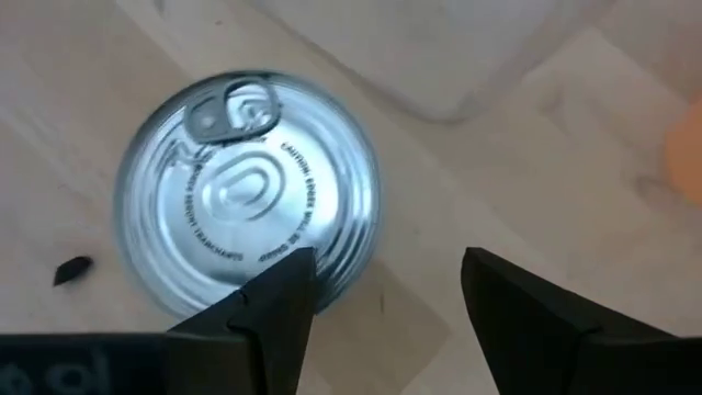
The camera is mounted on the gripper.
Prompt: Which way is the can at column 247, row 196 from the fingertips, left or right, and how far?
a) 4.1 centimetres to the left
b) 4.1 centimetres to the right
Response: a) 4.1 centimetres to the left

